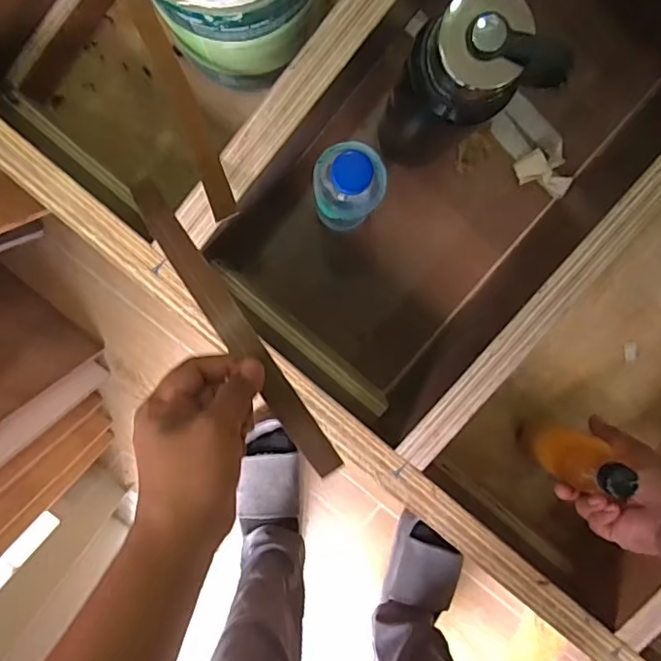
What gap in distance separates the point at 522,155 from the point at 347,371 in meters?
0.313

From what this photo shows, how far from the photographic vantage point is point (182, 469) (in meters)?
0.311

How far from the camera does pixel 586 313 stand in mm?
658

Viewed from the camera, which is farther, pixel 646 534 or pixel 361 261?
pixel 361 261

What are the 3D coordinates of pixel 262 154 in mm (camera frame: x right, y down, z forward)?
(-61, -156, 484)

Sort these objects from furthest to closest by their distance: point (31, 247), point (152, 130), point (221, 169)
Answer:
1. point (31, 247)
2. point (152, 130)
3. point (221, 169)

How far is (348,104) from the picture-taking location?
61.2 cm

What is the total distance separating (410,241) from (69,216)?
364 mm

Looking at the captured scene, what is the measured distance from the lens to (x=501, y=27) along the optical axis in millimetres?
363

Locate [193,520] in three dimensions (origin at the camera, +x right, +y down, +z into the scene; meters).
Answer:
(-0.080, 0.111, 0.309)

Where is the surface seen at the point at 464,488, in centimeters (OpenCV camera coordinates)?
(15.5, 18.4, 62.6)

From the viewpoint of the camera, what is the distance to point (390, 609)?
0.834 meters

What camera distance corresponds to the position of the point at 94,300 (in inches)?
32.61

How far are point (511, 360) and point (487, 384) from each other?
0.032 metres

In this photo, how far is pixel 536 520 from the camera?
68.7cm

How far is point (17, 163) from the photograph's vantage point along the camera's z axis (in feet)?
1.564

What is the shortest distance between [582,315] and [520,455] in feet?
0.604

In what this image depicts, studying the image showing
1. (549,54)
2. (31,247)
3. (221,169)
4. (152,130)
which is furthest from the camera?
(31,247)

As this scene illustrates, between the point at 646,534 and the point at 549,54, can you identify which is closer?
the point at 549,54

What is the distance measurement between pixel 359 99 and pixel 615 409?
47.7 centimetres

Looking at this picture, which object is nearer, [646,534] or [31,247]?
[646,534]

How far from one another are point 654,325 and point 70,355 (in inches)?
30.02

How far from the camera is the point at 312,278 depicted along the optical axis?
0.647 m
